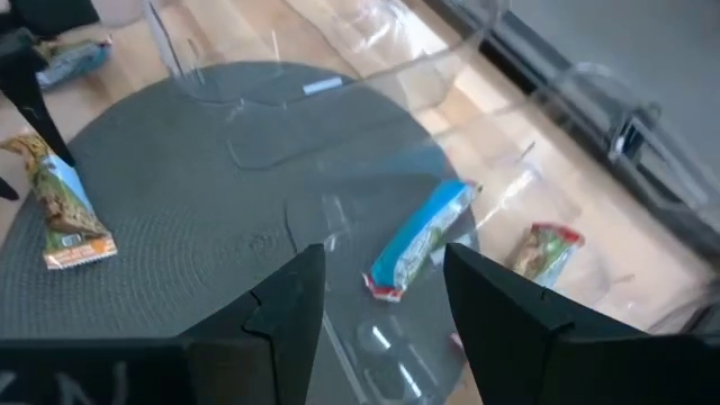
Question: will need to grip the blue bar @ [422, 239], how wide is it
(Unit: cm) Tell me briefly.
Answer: Roughly 3.0 cm.

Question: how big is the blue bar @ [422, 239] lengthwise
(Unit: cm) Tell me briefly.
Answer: Looks like 11.7 cm.

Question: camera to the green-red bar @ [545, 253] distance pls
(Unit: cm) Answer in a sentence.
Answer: I'd estimate 28.6 cm.

